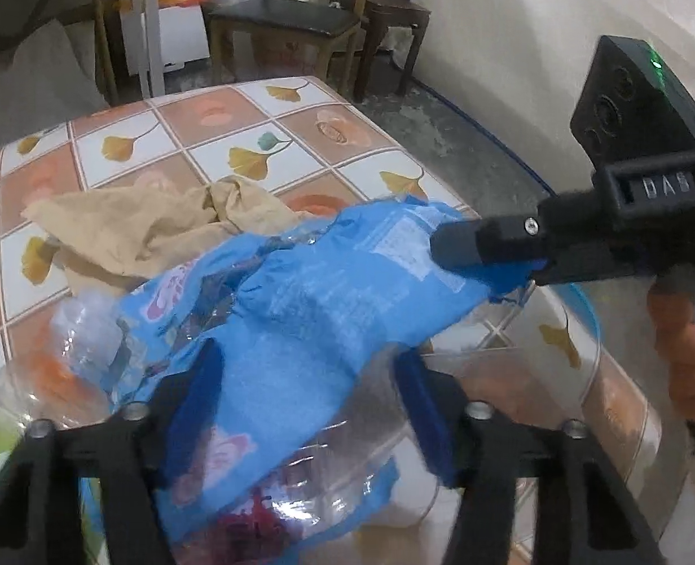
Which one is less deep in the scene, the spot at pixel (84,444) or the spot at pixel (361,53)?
The spot at pixel (84,444).
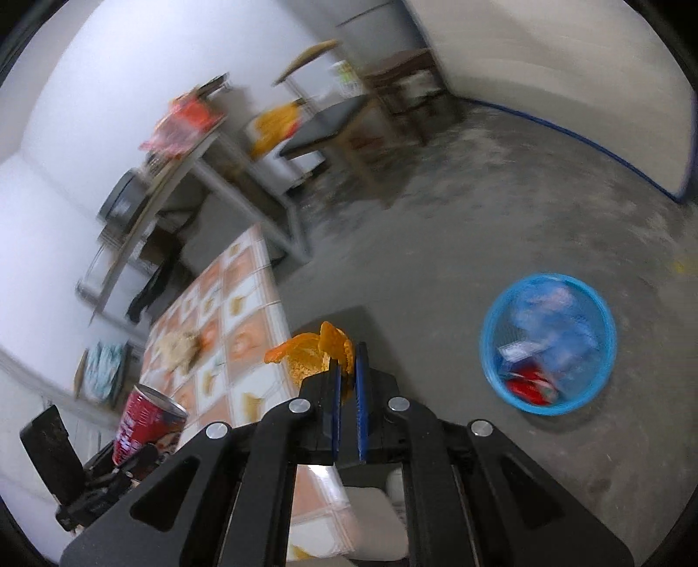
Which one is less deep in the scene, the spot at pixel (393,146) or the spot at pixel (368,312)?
The spot at pixel (368,312).
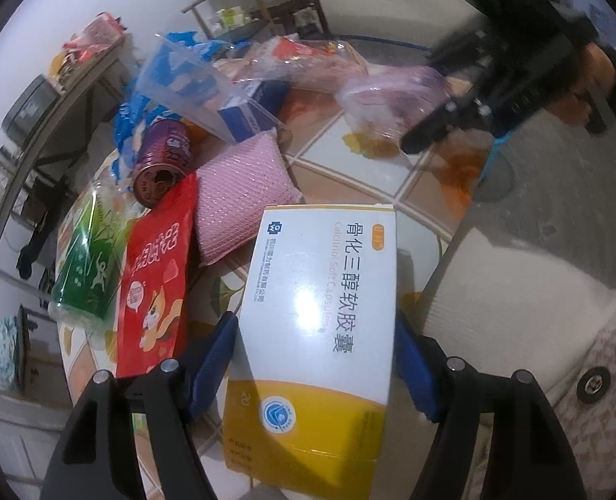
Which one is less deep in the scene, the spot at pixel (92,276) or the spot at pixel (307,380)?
The spot at pixel (307,380).
